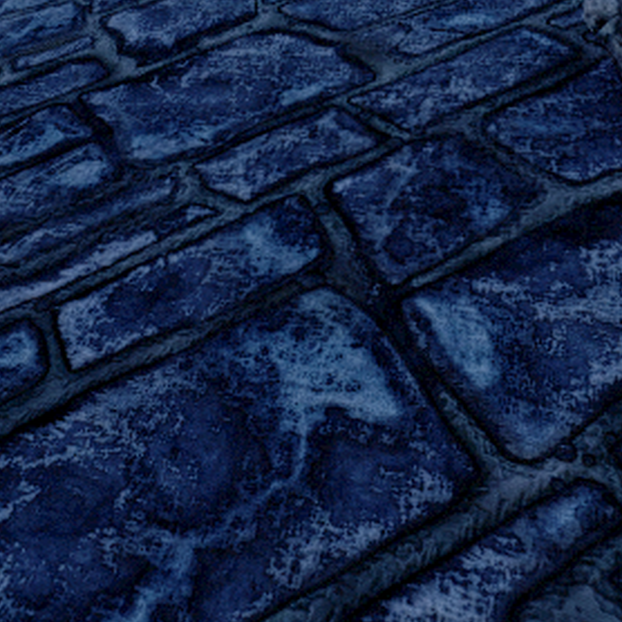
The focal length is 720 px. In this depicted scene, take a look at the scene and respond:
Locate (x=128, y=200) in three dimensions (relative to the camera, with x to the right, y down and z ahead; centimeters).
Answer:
(-53, -32, 202)

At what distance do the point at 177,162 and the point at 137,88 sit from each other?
1.72ft

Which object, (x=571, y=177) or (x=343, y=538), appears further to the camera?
(x=571, y=177)

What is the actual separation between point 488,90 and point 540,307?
90cm

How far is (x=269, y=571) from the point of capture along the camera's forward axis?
4.32 feet

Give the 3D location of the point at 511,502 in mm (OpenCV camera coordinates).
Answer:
(341, 311, 1353)

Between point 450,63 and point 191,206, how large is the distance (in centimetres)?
104

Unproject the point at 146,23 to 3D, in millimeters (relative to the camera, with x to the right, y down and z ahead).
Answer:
(-694, -1206, 2802)

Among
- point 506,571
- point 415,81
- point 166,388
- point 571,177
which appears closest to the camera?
point 506,571

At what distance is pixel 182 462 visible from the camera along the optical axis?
1463 mm

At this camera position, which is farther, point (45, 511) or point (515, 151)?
point (515, 151)

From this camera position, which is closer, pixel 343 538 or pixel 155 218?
pixel 343 538

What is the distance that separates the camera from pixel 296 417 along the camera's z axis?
150 cm

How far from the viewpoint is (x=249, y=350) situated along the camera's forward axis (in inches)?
63.9

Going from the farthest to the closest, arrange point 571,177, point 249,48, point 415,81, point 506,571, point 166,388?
1. point 249,48
2. point 415,81
3. point 571,177
4. point 166,388
5. point 506,571

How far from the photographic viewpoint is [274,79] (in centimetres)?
238

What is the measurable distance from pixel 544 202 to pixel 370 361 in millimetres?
661

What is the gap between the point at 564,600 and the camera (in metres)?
1.25

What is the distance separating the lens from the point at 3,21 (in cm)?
298

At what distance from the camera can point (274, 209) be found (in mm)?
1927

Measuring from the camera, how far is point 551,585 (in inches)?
49.7

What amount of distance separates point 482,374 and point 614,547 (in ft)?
1.22

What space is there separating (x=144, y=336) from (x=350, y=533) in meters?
0.64
